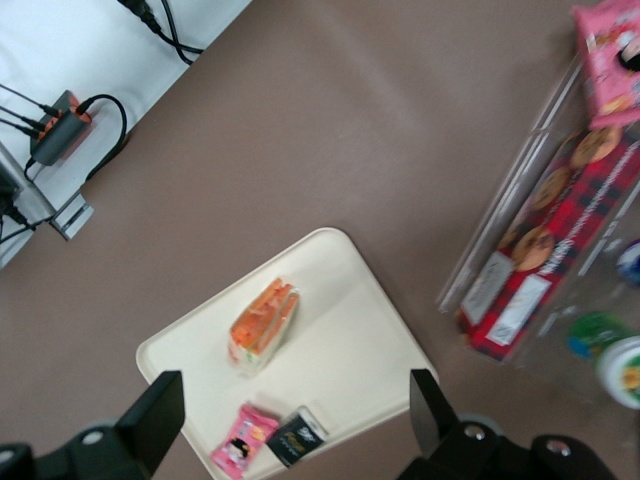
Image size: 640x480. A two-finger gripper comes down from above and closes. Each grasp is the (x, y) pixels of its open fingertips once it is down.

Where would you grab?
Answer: [[220, 315], [286, 346]]

